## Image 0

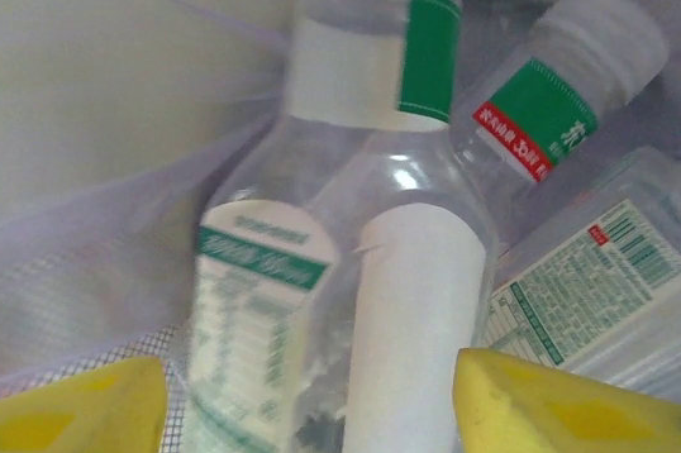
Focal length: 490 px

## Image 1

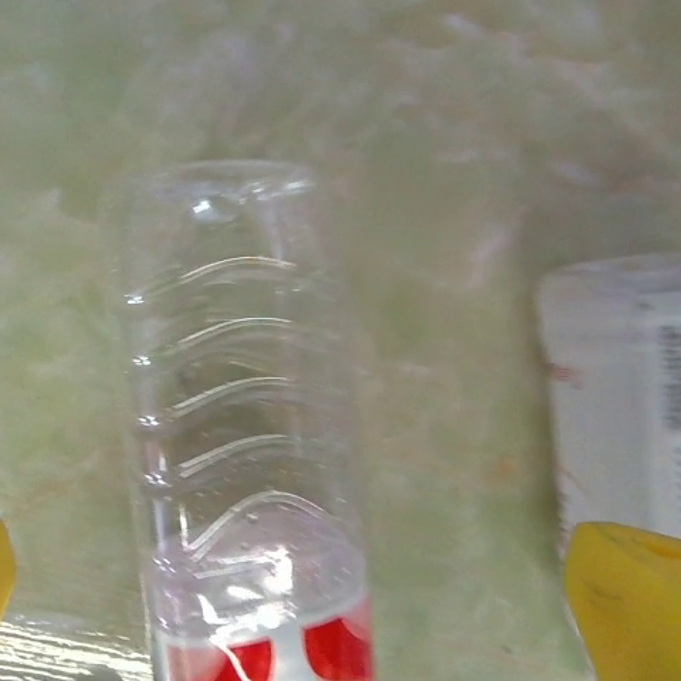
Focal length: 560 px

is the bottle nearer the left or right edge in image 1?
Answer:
left
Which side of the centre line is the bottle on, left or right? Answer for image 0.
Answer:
right
